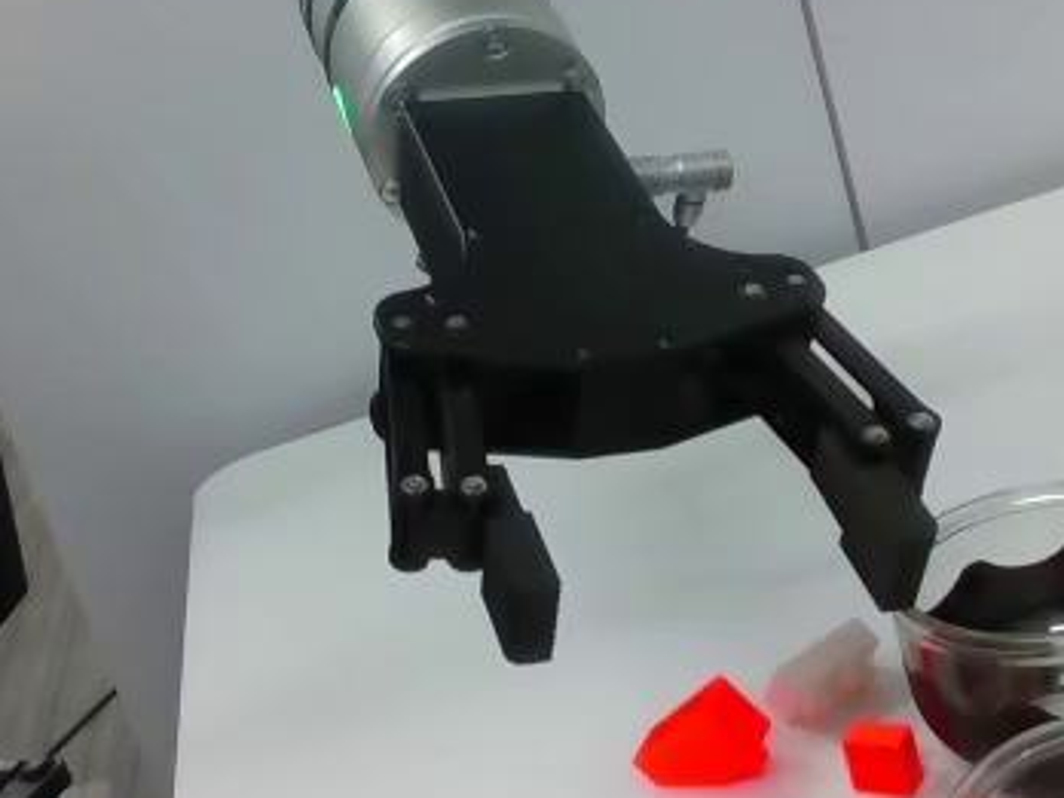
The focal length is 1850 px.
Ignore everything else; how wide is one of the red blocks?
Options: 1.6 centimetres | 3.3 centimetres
3.3 centimetres
